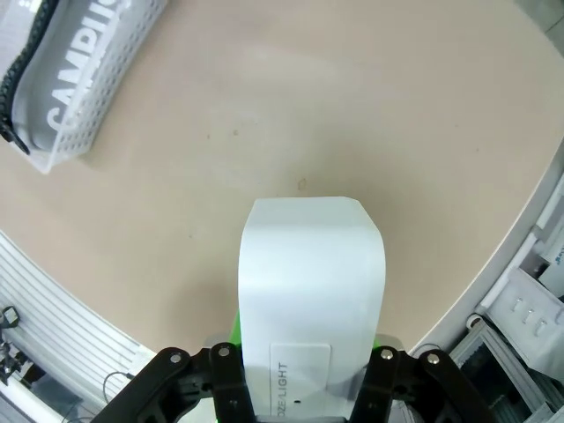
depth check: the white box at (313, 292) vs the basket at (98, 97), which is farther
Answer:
The basket
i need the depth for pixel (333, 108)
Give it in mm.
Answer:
274 mm
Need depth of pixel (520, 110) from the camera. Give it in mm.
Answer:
257 mm
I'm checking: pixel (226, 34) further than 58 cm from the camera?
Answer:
No
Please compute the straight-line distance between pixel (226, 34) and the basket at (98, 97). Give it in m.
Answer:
0.136 m
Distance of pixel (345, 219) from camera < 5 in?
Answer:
Yes
